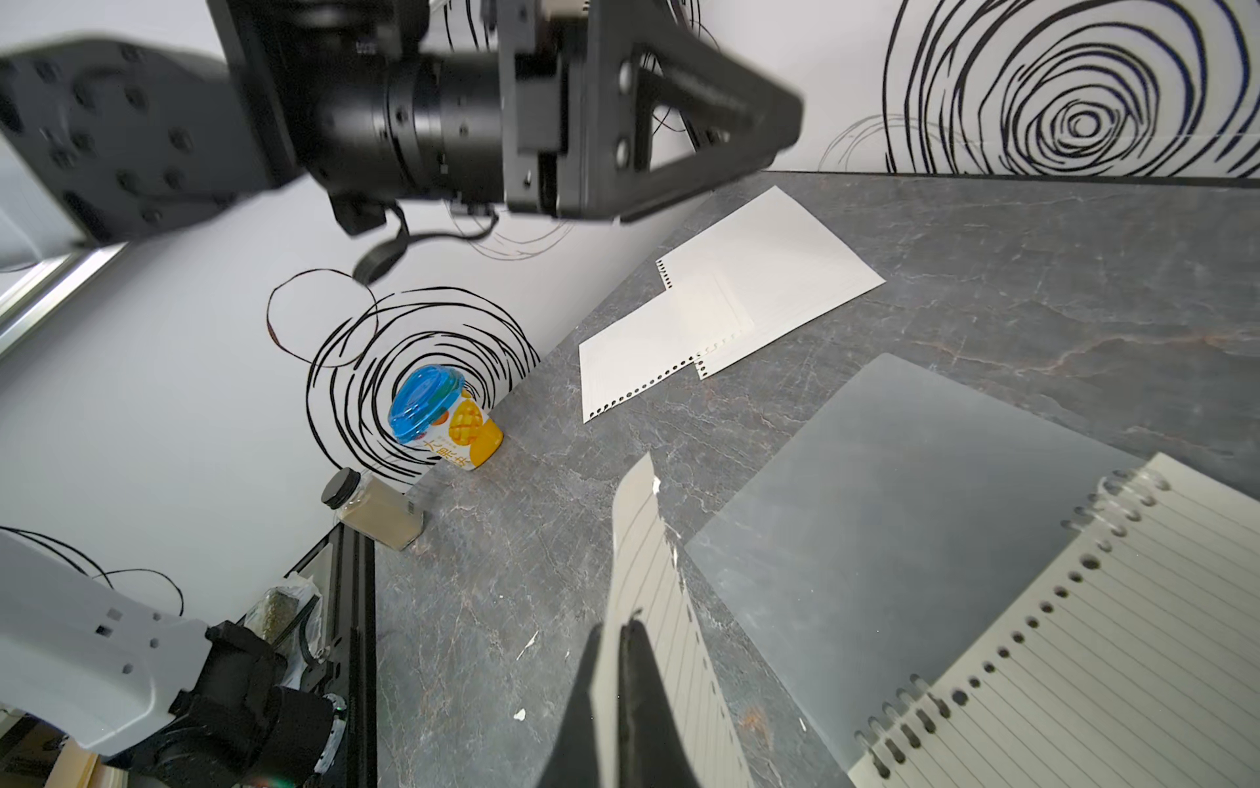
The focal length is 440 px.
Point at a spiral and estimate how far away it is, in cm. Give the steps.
Location: (448, 326)
Endpoints: (324, 454), (486, 298)
Apparent span = sqrt((486 - 324)**2 + (454 - 298)**2) = 225 px
Real span ~ 29.9 cm
Distance from the camera = focal length * real span / apparent span = 440 * 29.9 / 225 = 58.5 cm
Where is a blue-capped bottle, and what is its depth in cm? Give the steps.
Location: (440, 422)
Endpoints: (397, 394), (502, 435)
Apparent span = sqrt((502 - 397)**2 + (435 - 394)**2) = 113 px
Real span ~ 12.5 cm
Distance from the camera = focal length * real span / apparent span = 440 * 12.5 / 113 = 48.7 cm
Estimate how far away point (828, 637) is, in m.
0.248
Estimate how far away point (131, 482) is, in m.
0.520
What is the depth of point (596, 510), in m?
0.401
